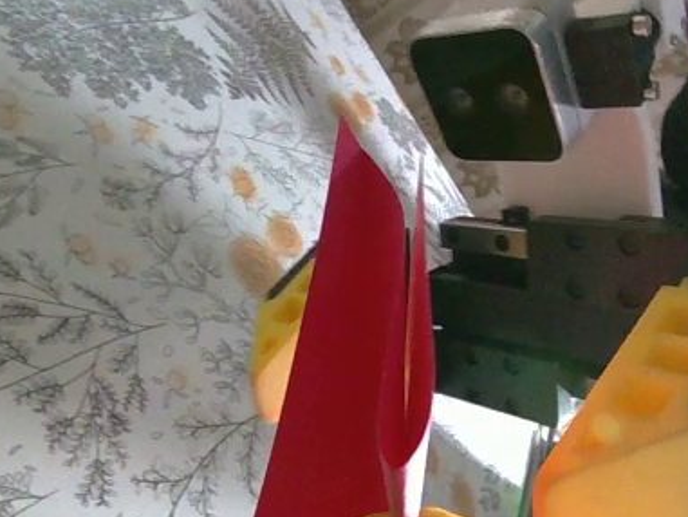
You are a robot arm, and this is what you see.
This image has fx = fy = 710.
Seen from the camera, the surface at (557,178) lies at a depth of 20.5 cm.
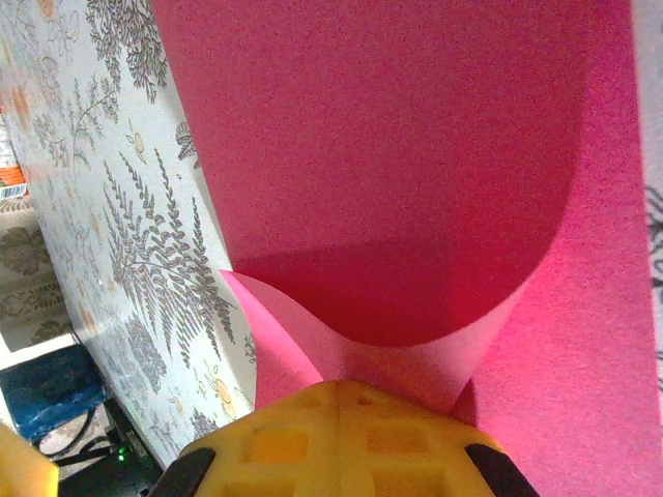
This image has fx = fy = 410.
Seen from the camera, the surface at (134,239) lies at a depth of 19.1 cm.
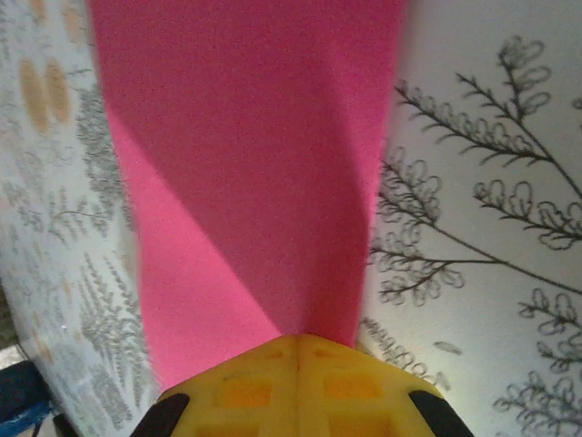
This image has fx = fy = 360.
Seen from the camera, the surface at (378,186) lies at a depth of 7.0 cm.
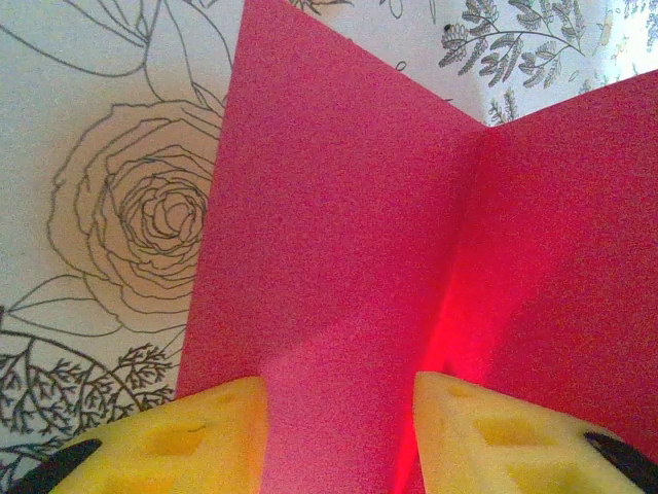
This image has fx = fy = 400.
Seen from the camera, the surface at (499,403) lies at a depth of 7.3 cm.
